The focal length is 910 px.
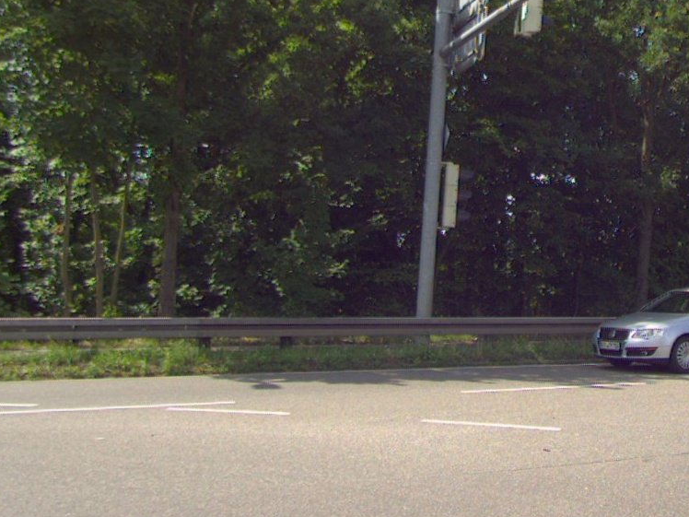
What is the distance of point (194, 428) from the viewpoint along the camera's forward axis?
843cm

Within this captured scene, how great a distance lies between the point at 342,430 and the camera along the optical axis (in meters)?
8.29

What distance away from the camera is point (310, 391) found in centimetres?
1120

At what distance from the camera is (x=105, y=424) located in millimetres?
8776

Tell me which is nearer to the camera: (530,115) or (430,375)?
(430,375)

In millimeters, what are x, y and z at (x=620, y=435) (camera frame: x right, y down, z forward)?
(2514, 1553, 7984)

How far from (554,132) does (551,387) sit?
12.5 m

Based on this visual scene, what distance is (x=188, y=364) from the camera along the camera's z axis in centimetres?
1424

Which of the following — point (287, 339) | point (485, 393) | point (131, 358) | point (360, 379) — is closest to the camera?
point (485, 393)

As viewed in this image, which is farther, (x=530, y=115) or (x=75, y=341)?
(x=530, y=115)

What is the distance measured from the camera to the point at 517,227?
2283 centimetres

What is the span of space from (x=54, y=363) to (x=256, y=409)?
5.13 metres

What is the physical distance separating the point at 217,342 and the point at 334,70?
6094 millimetres

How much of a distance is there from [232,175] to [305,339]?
284 inches

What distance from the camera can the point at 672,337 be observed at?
48.1ft

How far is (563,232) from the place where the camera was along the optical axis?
82.3 ft

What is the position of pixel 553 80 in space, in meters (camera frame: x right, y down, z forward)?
(4.53, -3.71, 19.28)

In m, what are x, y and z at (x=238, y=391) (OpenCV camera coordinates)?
(-1.24, 1.54, 11.22)

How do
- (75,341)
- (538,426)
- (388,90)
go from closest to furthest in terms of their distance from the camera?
(538,426), (75,341), (388,90)

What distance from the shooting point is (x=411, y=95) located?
18944 mm

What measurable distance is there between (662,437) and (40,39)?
1230cm

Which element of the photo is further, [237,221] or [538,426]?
[237,221]

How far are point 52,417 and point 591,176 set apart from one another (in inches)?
623
